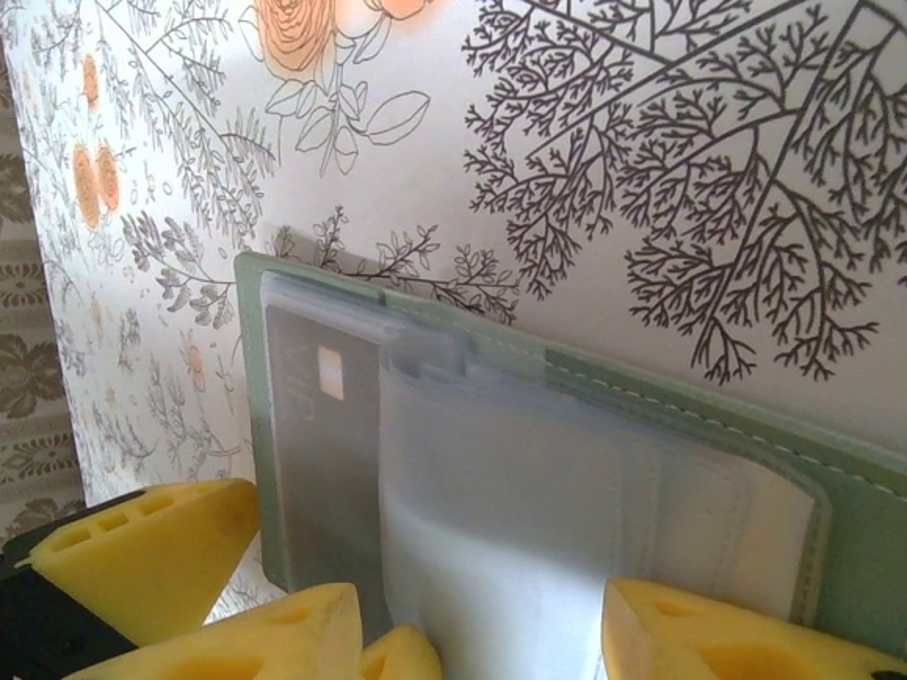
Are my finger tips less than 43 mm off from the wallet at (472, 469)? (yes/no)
Yes
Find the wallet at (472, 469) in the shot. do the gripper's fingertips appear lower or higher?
Lower
